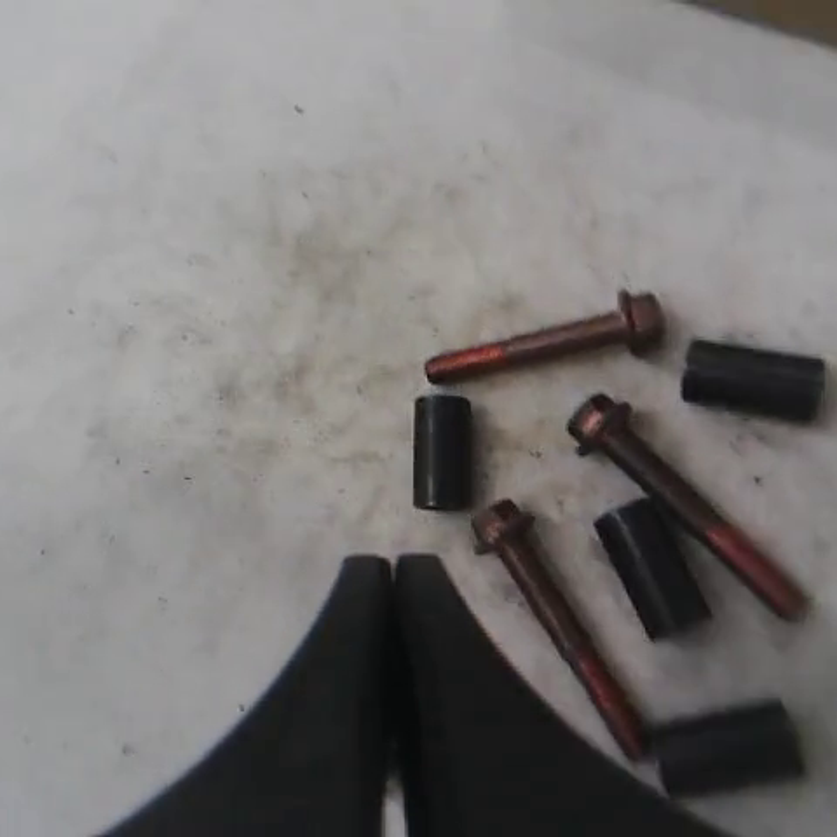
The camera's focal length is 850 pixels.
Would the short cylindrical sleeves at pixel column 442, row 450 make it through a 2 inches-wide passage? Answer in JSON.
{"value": true}

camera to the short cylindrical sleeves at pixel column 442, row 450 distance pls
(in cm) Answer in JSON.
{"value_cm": 25.5}

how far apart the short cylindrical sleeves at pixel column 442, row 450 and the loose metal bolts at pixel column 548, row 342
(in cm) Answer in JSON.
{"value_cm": 4.5}

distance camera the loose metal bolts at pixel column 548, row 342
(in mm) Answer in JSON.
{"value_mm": 255}

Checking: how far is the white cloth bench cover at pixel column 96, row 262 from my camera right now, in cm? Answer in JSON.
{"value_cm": 34.8}

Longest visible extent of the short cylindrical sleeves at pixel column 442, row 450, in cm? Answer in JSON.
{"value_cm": 3.5}

